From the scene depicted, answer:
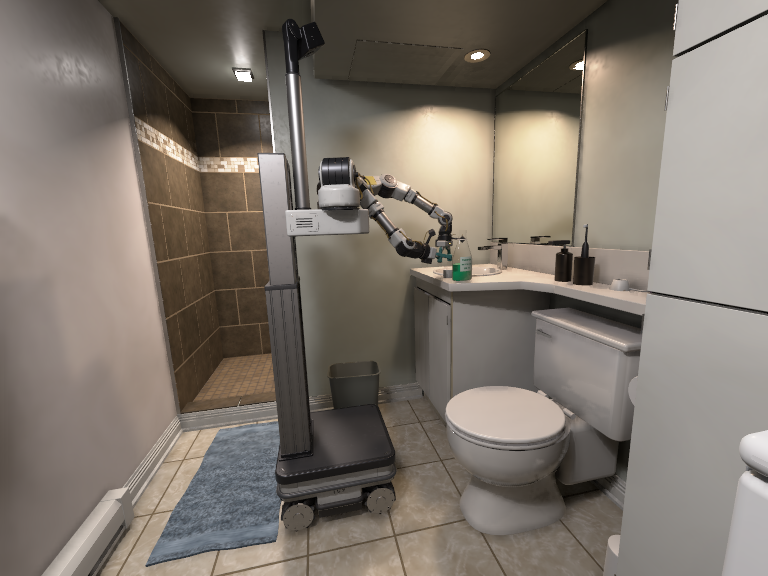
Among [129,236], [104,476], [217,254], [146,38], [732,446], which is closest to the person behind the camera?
[732,446]

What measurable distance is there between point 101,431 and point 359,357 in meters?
1.204

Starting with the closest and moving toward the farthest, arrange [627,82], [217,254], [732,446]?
[732,446] → [627,82] → [217,254]

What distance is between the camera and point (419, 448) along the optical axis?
1627mm

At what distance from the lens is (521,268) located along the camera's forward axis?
176.4 centimetres

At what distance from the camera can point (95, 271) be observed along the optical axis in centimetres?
124.2

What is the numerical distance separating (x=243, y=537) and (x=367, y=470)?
500mm

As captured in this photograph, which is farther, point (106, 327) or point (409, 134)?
point (409, 134)

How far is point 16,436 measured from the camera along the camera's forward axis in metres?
0.880

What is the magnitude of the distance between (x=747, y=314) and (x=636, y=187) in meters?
0.743

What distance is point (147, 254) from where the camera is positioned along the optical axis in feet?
5.365

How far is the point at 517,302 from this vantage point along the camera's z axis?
1547 millimetres

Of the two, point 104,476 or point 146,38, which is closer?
point 104,476

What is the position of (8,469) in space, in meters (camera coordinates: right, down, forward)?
(-0.982, 0.475, 0.852)

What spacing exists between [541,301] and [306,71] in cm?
166.5

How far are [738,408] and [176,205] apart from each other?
8.096 feet

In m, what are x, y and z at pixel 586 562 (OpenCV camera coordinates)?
(0.655, 0.888, 1.053)

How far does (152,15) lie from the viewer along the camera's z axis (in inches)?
58.34

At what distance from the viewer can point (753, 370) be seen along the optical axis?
54.7 centimetres

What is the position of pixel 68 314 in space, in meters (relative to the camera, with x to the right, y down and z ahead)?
(-1.059, 0.089, 1.093)

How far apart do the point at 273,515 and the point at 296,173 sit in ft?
4.256

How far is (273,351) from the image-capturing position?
1.147m

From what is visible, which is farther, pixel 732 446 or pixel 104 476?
pixel 104 476
